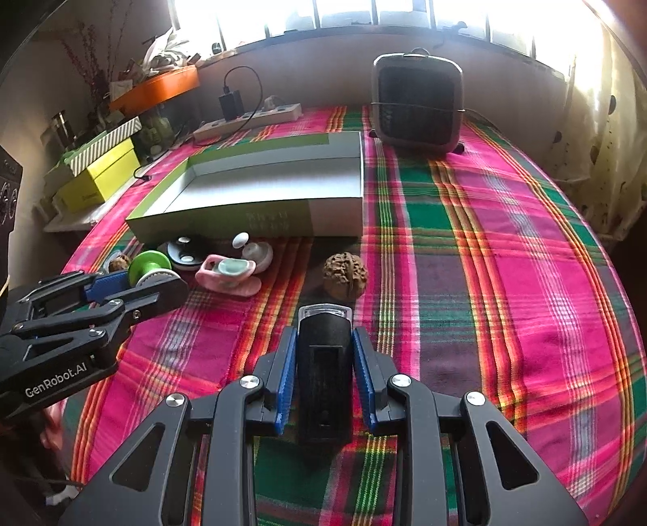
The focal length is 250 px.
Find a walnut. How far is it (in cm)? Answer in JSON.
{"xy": [344, 271], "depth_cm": 14.1}
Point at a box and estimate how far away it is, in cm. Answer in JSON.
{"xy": [302, 185], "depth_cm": 24.8}
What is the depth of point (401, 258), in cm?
17.0
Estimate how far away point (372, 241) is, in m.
0.185
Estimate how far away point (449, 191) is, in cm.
21.7
